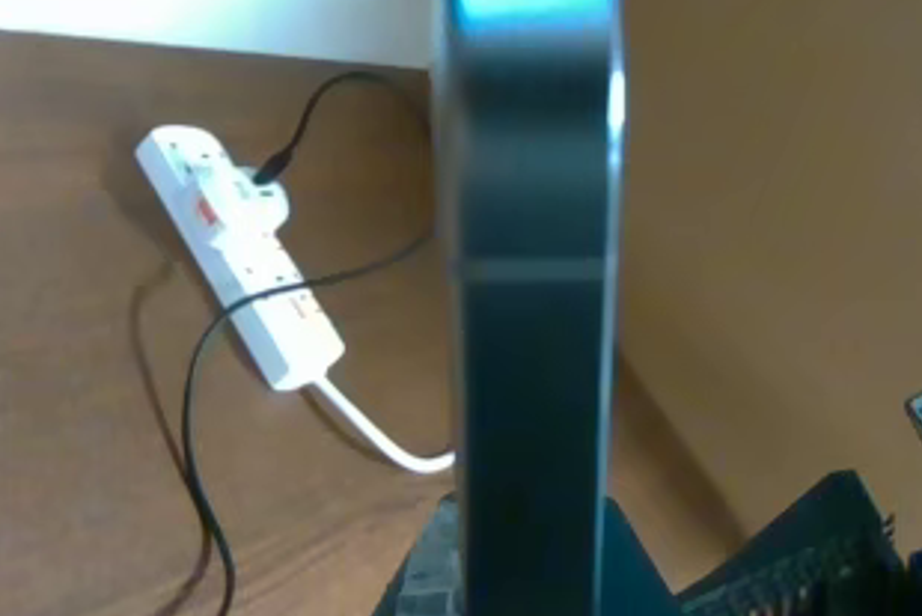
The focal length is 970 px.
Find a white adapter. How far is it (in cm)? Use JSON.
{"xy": [227, 212], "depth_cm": 63.3}
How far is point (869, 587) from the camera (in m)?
0.25
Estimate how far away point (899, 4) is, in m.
0.86
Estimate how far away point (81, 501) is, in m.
0.49
